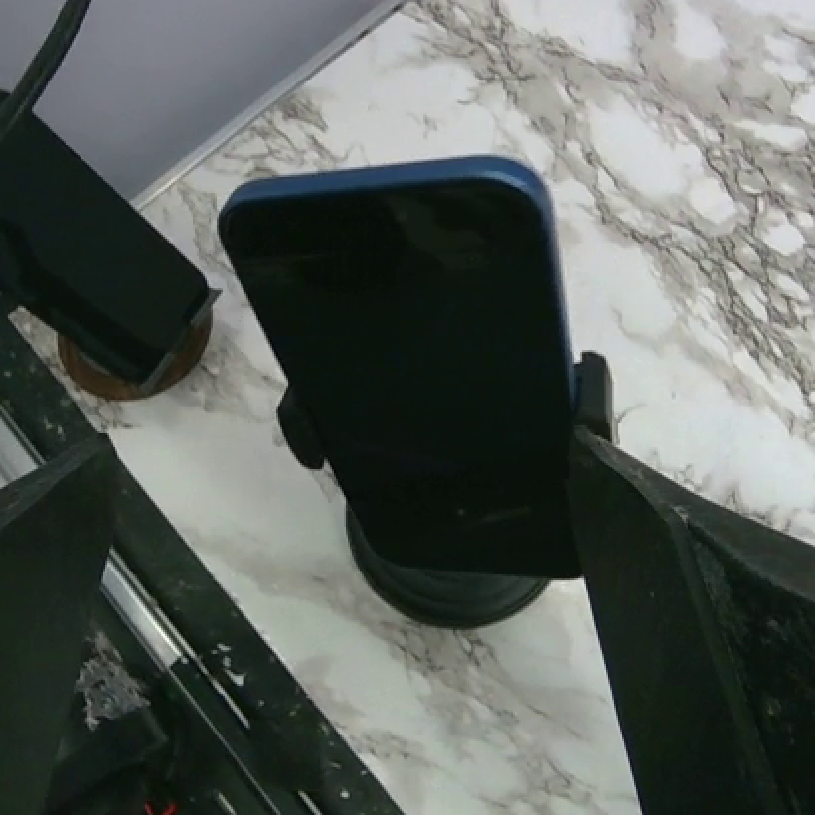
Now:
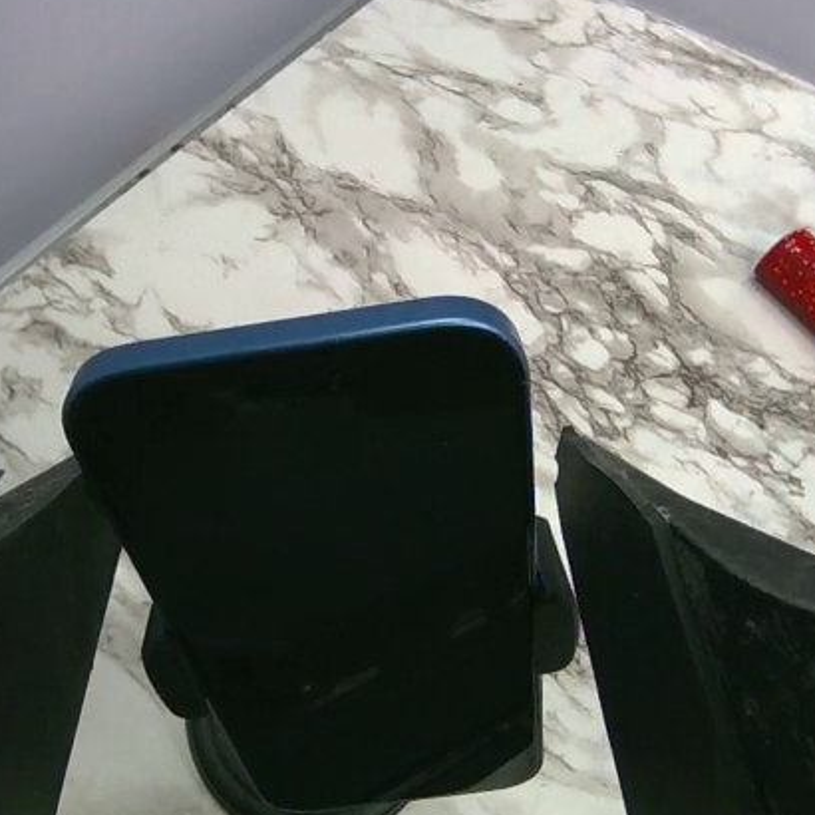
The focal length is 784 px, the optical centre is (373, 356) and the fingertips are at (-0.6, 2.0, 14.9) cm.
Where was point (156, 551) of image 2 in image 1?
[288, 350]
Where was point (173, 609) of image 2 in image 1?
[301, 391]
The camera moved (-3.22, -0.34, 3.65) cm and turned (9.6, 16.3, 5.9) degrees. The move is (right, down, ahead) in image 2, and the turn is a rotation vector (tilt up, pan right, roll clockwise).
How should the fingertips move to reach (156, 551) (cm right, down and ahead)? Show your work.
Same point in image 1: (288, 350)
Lens distortion: small
Without the rotation = (288, 350) rotated by (-9.6, -16.3, -5.9) degrees = (52, 510)
Disparity in x = 52 − 156 = -104 px
Pixels from centre = 52 − 373 = -321 px
Depth = (focal length × move right − pixels from centre × move ahead) ÷ disparity = (784 × (-3.22) − (-321) × 3.65) ÷ (-104) = (-2524.48 − (-1171.65)) ÷ (-104) = -1352.83 ÷ (-104) = 13.0 cm
Right of the camera = (x − centre x) × depth ÷ focal length = (156 − 373) × 13.0 ÷ 784 = -3.6 cm
Down from the camera = (y − centre y) × depth ÷ focal length = (551 − 356) × 13.0 ÷ 784 = 3.2 cm
From the fingertips = (right, down, depth) − fingertips = (-3.6, 3.2, 13.0) − (-0.6, 2.0, 14.9) = (-3.0, 1.2, -1.9) cm
Between the fingers? maybe
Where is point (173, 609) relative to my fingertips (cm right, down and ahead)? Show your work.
Same point in image 1: (301, 391)
Lens distortion: small
Without the rotation = (301, 391) rotated by (-9.6, -16.3, -5.9) degrees = (70, 553)
Disparity in x = 70 − 173 = -103 px
Pixels from centre = 70 − 373 = -303 px
Depth = (focal length × move right − pixels from centre × move ahead) ÷ disparity = (784 × (-3.22) − (-303) × 3.65) ÷ (-103) = (-2524.48 − (-1105.95)) ÷ (-103) = -1418.53 ÷ (-103) = 13.8 cm
Right of the camera = (x − centre x) × depth ÷ focal length = (173 − 373) × 13.8 ÷ 784 = -3.5 cm
Down from the camera = (y − centre y) × depth ÷ focal length = (609 − 356) × 13.8 ÷ 784 = 4.5 cm
From the fingertips = (right, down, depth) − fingertips = (-3.5, 4.5, 13.8) − (-0.6, 2.0, 14.9) = (-2.9, 2.5, -1.1) cm
Between the fingers? maybe
